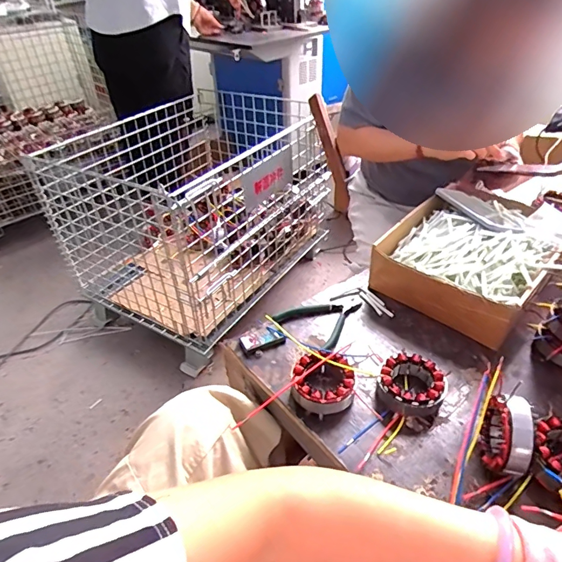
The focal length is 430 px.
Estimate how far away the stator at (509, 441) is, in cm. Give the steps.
Endpoints: (504, 395), (504, 475)
True size ≈ 9.4 cm
Size in pixels = 475 - 395 = 80 px
Depth = focal length × true size / size in pixels = 430 × 9.4 / 80 = 50.5 cm
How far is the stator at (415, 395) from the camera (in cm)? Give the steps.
Endpoints: (380, 370), (443, 402)
True size ≈ 9.6 cm
Size in pixels = √((443 - 380)² + (402 - 370)²) = 71 px
Depth = focal length × true size / size in pixels = 430 × 9.6 / 71 = 58.1 cm
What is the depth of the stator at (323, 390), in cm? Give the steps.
Endpoints: (335, 353), (335, 414)
True size ≈ 8.3 cm
Size in pixels = 414 - 353 = 61 px
Depth = focal length × true size / size in pixels = 430 × 8.3 / 61 = 58.5 cm
